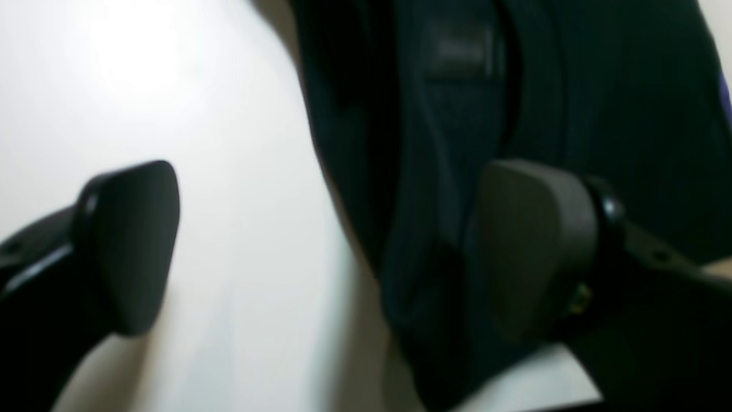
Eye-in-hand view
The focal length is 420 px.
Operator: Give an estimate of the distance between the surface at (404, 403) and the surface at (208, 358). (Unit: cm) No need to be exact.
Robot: I get 9 centimetres.
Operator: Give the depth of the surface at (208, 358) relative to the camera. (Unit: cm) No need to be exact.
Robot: The depth is 15 centimetres.
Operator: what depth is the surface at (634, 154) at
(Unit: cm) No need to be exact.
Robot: Roughly 23 centimetres from the viewpoint.
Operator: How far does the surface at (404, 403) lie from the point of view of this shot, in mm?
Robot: 184 millimetres or so.
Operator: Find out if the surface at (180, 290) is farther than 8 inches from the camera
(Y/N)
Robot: N
